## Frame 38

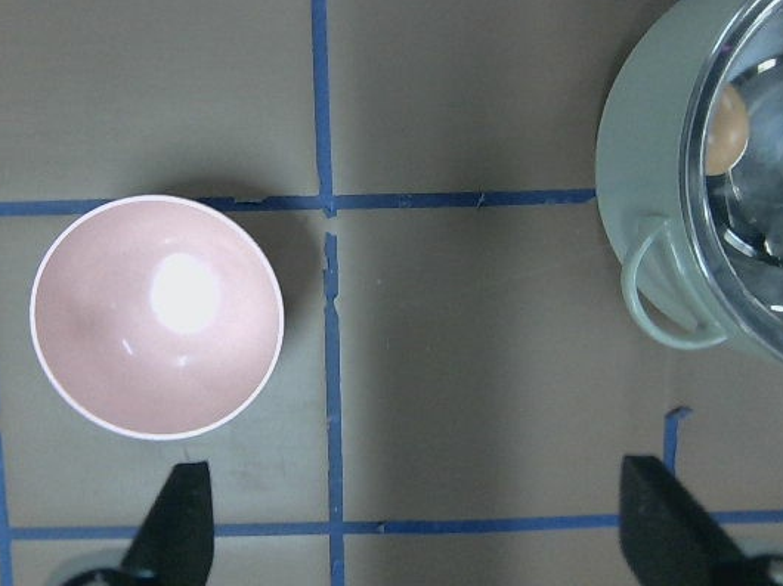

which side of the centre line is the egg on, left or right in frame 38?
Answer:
right
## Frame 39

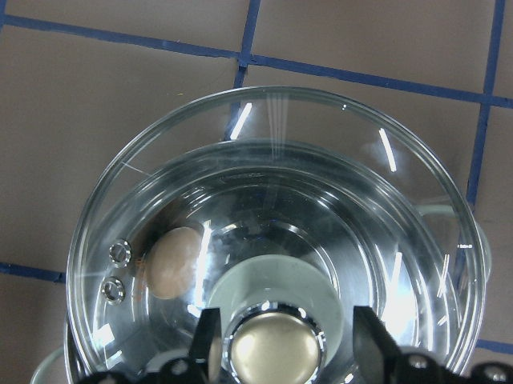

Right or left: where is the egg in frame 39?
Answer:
left
